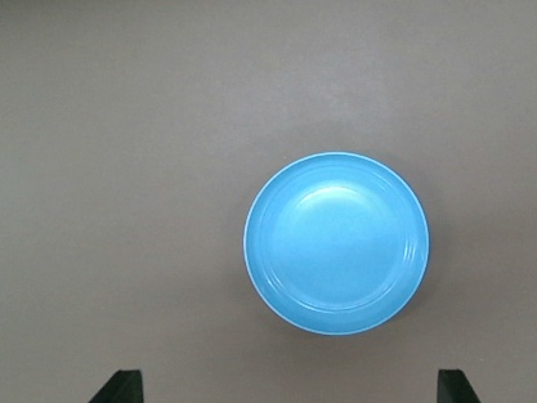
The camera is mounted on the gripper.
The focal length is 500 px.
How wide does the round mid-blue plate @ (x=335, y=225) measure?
~196 millimetres
